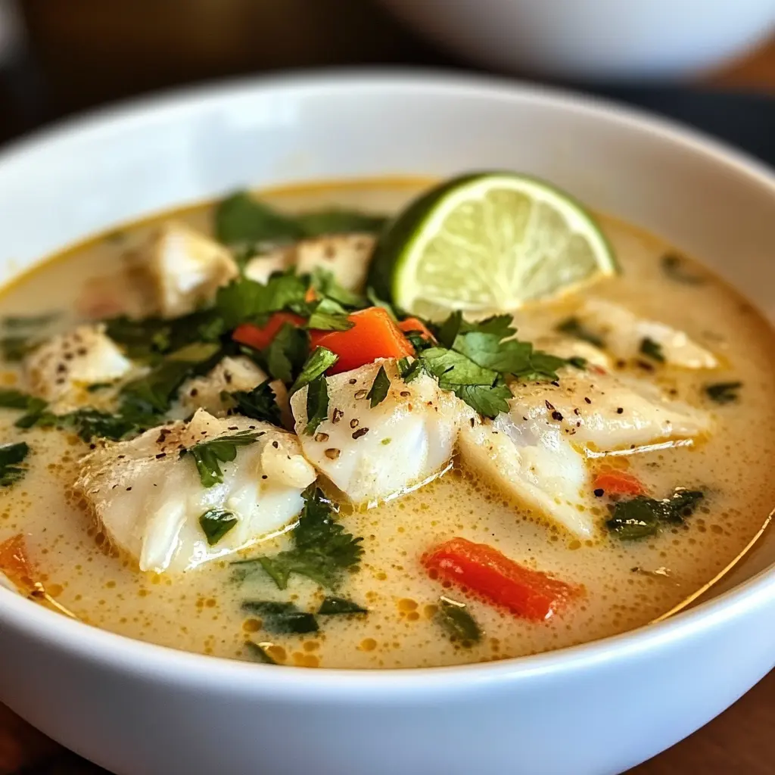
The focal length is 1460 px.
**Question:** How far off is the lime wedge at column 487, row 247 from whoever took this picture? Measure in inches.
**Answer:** about 13.0 in

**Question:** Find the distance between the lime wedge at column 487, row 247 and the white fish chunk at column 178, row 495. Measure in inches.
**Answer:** about 4.3 in

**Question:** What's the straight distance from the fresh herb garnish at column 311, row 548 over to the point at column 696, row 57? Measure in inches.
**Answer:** about 8.5 in

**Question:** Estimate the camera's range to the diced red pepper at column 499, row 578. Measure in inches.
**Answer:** about 9.8 in

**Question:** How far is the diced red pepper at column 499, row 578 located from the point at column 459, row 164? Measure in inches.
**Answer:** about 6.6 in

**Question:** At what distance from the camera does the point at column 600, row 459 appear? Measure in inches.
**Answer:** about 11.0 in

